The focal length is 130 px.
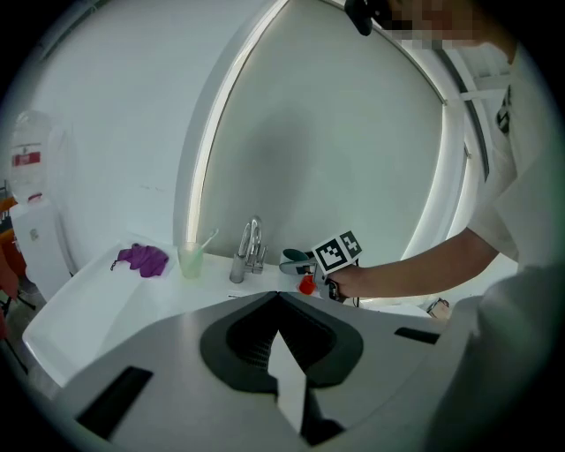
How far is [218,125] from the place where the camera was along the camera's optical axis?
1.440 feet

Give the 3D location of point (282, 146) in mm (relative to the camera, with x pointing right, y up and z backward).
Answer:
(6, 335, -507)

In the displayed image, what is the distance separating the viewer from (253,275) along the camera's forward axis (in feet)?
1.611

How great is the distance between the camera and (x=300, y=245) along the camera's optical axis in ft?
2.245

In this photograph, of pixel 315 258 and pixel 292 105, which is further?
pixel 292 105

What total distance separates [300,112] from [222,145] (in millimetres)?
356

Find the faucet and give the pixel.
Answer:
(249, 250)

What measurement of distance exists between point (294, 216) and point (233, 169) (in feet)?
1.124

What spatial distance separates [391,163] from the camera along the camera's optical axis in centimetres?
59.9

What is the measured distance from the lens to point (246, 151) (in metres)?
0.495

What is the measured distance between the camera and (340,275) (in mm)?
271

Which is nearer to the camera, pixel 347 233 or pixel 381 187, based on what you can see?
pixel 347 233

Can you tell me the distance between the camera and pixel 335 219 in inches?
26.03

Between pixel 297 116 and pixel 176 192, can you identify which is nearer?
pixel 176 192

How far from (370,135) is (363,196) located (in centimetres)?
32.6

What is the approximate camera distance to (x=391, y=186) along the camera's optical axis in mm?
648

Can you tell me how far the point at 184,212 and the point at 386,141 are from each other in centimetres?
105.5

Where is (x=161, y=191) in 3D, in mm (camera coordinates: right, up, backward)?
(-394, 116, -346)
